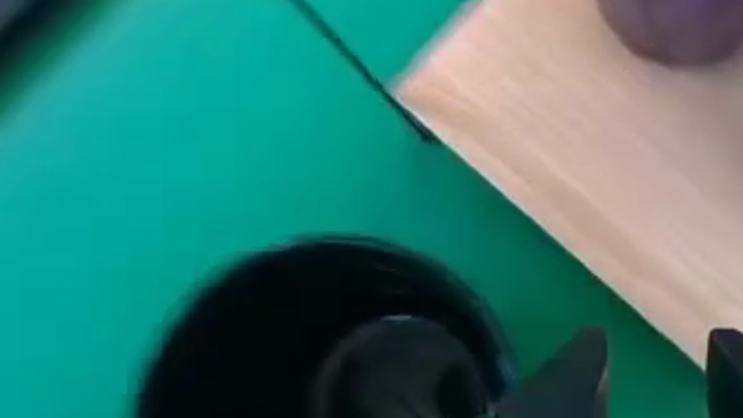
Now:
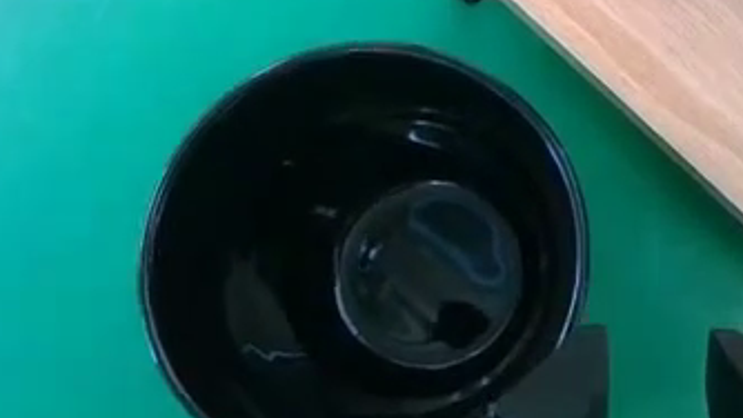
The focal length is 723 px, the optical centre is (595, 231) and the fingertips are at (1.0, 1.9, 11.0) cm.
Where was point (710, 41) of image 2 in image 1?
[645, 187]
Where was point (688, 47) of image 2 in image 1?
[624, 194]
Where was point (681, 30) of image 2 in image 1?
[617, 178]
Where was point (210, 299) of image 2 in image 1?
out of view
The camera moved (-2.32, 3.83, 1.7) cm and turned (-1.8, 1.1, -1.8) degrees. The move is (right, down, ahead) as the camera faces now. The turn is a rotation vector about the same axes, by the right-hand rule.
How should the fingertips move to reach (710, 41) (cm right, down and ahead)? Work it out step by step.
Match in image 1: (645, 187)
Lens distortion: small
Without the rotation = (645, 187) rotated by (1.8, -1.1, 1.8) degrees = (633, 166)
Parallax in y = 166 - 41 = 125 px
Pixels from centre = 166 - 231 = -65 px
Depth = (focal length · move down - pixels from centre · move ahead) / parallax = (723 · 3.83 - (-65) · 1.7) / 125 = (2769.09 - (-110.5)) / 125 = 2879.59 / 125 = 23.0 cm
Right of the camera = (x - centre x) · depth / focal length = (710 - 595) · 23.0 / 723 = 3.7 cm
Down from the camera = (y - centre y) · depth / focal length = (41 - 231) · 23.0 / 723 = -6.0 cm
Offset = (right, down, depth) - fingertips = (3.7, -6.0, 23.0) - (1.0, 1.9, 11.0) = (2.7, -7.9, 12.0) cm
Between the fingers? no
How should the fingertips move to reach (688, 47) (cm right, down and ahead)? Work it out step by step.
Match in image 1: (624, 194)
Lens distortion: small
Without the rotation = (624, 194) rotated by (1.8, -1.1, 1.8) degrees = (612, 172)
Parallax in y = 172 - 47 = 125 px
Pixels from centre = 172 - 231 = -59 px
Depth = (focal length · move down - pixels from centre · move ahead) / parallax = (723 · 3.83 - (-59) · 1.7) / 125 = (2769.09 - (-100.3)) / 125 = 2869.39 / 125 = 23.0 cm
Right of the camera = (x - centre x) · depth / focal length = (688 - 595) · 23.0 / 723 = 3.0 cm
Down from the camera = (y - centre y) · depth / focal length = (47 - 231) · 23.0 / 723 = -5.9 cm
Offset = (right, down, depth) - fingertips = (3.0, -5.9, 23.0) - (1.0, 1.9, 11.0) = (2.0, -7.8, 12.0) cm
Between the fingers? no
